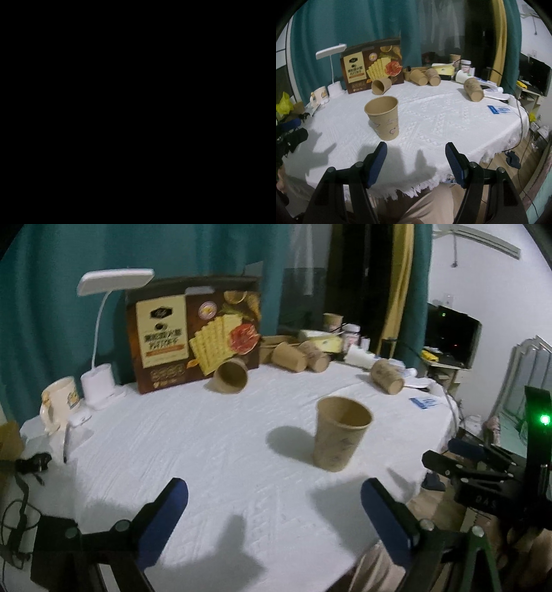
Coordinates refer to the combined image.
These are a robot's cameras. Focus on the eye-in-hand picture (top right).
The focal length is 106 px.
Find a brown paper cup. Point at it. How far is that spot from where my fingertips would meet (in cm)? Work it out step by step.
Where the fingertips would meet: at (416, 144), depth ≈ 12.9 cm
Brown paper cup: at (384, 119), depth ≈ 19.4 cm
Forward = object depth - fingertip depth = 19.4 - 12.9 = 6.5 cm
Right of the fingertips ≈ -6.1 cm
Down from the fingertips ≈ -2.9 cm
Straight-line distance = sqrt(forward^2 + right^2 + down^2) = sqrt(6.5^2 + (-6.1)^2 + (-2.9)^2) = 9.4 cm
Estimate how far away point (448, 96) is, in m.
0.403
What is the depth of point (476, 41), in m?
0.790
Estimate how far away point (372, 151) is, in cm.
21.3
